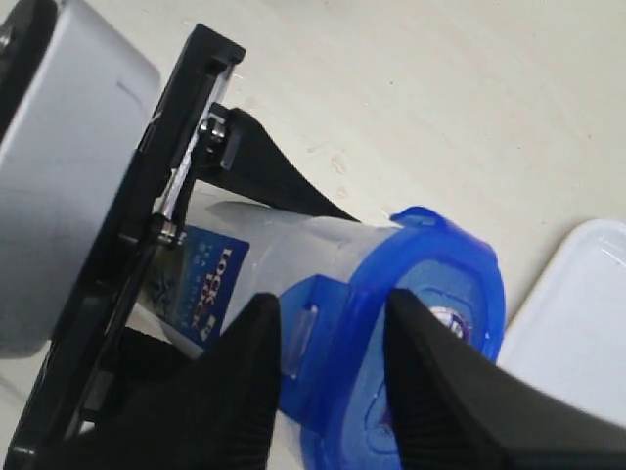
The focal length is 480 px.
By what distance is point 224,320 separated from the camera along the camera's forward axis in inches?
5.46

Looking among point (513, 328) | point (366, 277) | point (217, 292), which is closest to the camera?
point (366, 277)

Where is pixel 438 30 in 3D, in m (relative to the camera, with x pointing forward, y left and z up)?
(0.310, -0.081, 0.118)

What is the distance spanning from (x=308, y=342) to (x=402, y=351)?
0.078ft

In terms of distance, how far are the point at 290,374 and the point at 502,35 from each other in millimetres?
284

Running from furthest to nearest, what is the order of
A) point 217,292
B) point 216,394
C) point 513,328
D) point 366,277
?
point 513,328, point 217,292, point 366,277, point 216,394

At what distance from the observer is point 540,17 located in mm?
319

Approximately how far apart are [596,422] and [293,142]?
0.800 ft

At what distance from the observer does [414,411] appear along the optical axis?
89mm

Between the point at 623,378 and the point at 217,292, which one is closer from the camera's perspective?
the point at 217,292

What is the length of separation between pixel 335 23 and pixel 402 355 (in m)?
0.253

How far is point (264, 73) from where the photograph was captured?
0.293 meters

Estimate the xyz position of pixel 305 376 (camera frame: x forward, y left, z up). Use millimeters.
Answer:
(110, 1, -36)

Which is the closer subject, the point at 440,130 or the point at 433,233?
the point at 433,233

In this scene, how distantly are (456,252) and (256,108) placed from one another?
196 mm

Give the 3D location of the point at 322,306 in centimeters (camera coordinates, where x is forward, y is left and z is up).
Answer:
(11.1, -0.2, -2.1)

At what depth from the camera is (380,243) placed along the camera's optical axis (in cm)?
11.4

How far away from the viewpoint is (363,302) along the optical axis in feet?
0.351

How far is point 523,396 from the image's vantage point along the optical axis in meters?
0.069

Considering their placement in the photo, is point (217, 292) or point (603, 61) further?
point (603, 61)

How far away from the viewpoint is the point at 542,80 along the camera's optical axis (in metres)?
0.313

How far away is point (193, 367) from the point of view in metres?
0.081
